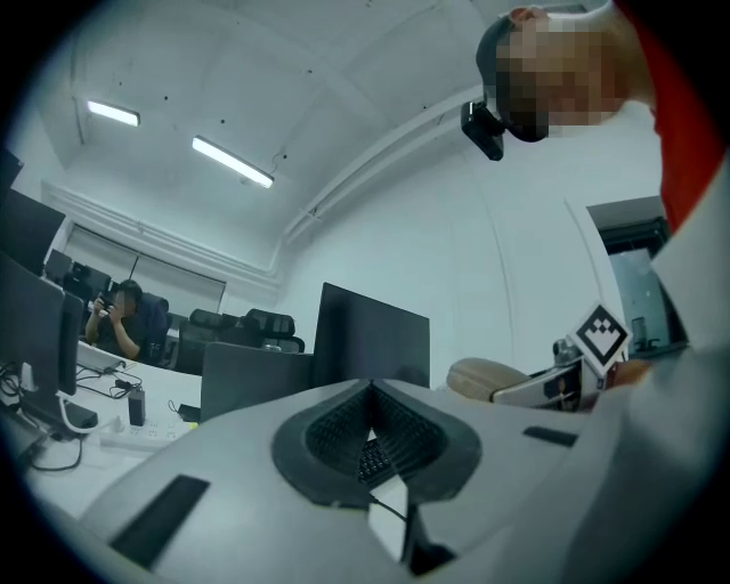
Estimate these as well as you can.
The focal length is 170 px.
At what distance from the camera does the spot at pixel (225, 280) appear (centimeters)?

About 266.3 centimeters.

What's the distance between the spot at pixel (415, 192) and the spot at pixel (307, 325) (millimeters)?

About 1986 millimeters.

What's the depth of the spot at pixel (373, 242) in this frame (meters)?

About 1.704 meters.

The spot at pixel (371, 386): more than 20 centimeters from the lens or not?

No.

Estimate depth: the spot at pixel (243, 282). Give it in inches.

About 111.2 inches.

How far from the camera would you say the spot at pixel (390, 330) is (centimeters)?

About 63.6 centimeters.

